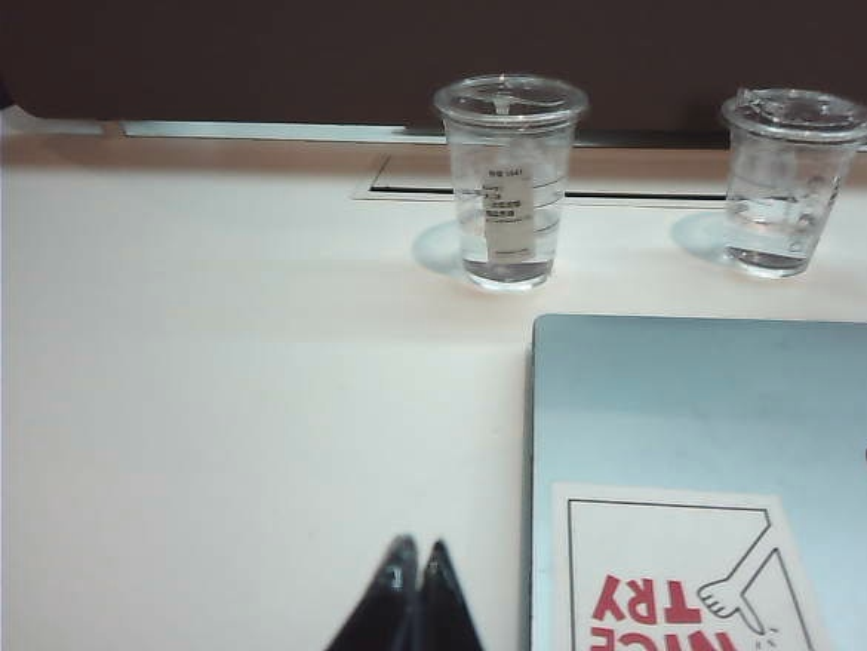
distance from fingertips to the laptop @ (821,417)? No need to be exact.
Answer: roughly 27 cm
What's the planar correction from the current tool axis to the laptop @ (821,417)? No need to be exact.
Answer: It's 16 cm to the right and 12 cm down in the gripper's frame.
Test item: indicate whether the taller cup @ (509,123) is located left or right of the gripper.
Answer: Confirmed: right.
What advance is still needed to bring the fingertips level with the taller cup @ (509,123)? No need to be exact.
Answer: About 32 cm along the axis.
